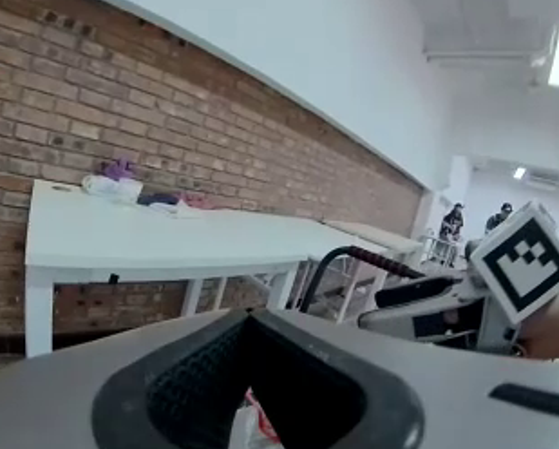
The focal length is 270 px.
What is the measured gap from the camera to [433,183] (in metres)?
3.838

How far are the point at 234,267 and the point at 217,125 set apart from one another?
2.492ft

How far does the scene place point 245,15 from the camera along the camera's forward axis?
934 mm

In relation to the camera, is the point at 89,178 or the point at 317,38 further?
the point at 317,38

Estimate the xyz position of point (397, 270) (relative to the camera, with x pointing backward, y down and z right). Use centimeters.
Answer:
(-79.4, 14.0, 34.6)

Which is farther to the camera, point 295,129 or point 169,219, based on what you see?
point 295,129

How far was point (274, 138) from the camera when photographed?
1471 millimetres

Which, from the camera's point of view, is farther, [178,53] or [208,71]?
[208,71]

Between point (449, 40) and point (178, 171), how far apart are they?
3.337 m

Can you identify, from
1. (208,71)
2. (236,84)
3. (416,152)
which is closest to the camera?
(208,71)

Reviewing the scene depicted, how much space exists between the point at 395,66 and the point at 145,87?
6.909ft

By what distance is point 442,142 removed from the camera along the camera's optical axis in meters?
3.805

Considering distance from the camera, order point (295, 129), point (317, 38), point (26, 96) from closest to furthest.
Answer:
point (26, 96) < point (317, 38) < point (295, 129)

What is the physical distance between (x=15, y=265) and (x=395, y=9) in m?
3.037

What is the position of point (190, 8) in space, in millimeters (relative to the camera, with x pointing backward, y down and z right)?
(-767, -786, -308)

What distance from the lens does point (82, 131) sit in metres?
0.775

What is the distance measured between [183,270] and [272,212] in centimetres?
108.4

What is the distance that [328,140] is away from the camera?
1.855 metres

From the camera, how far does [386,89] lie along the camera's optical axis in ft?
6.618

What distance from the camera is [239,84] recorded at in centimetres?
119.1

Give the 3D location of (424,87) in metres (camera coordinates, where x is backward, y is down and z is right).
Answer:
(-2.701, -1.477, 1.681)

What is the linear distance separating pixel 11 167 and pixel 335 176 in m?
1.943

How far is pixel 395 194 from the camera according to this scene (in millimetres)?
3157
